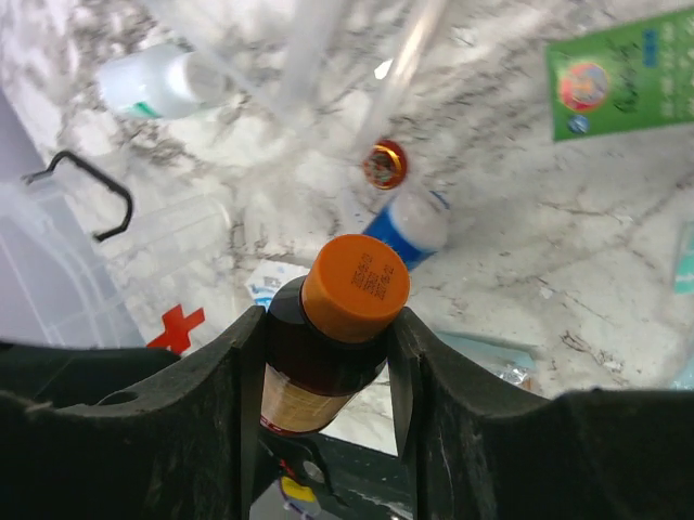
true width of the small orange cap at (x=355, y=291) - 2.6 cm.
true width of the white bottle at (x=167, y=81) - 4.3 cm.
distance camera to the green label at (x=622, y=78) - 13.4 cm.
more remote of the small orange cap at (x=355, y=291) and the white bottle at (x=167, y=81) - The white bottle.
